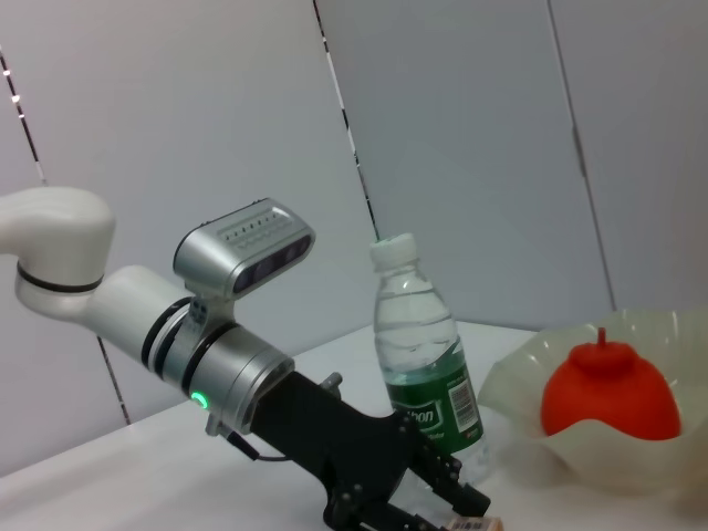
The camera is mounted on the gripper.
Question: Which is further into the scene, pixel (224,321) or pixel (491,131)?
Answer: Pixel (491,131)

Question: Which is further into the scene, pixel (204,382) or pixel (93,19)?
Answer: Pixel (93,19)

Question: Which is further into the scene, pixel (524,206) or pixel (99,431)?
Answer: Pixel (99,431)

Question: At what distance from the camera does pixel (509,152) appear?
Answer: 70.6 centimeters

